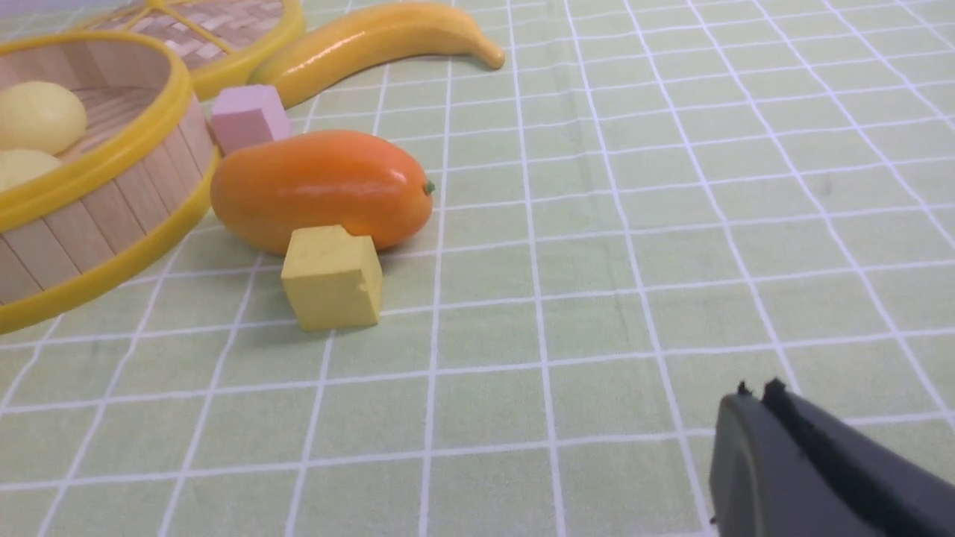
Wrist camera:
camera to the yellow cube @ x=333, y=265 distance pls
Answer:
approximately 284 millimeters
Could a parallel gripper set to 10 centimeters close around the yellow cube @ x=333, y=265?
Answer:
yes
